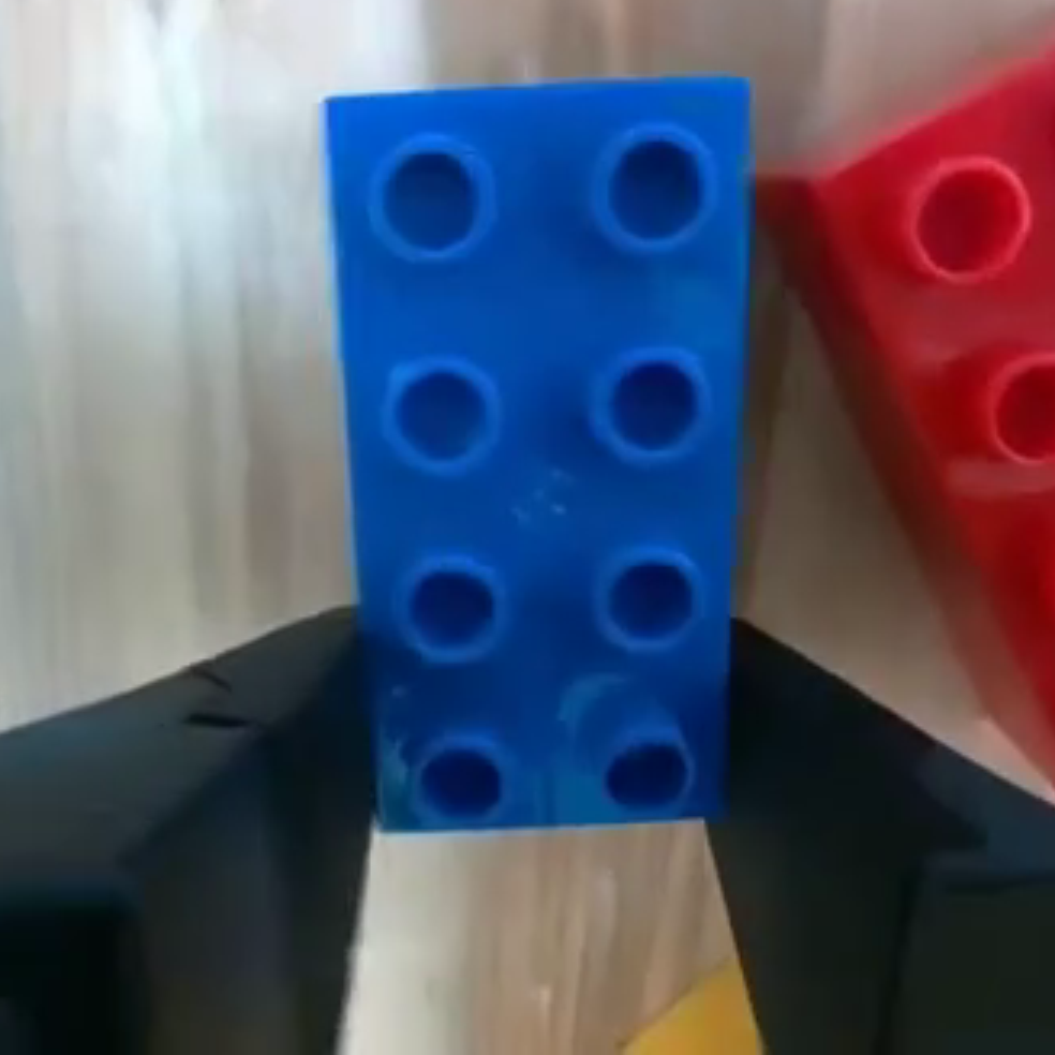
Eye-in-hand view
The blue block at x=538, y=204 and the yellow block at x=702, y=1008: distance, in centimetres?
9.9 cm

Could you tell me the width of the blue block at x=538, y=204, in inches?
1.2 in

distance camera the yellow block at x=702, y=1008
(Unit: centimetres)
12.5 cm

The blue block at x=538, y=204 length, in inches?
2.4 in

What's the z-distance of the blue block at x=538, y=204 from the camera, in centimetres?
7.8 cm

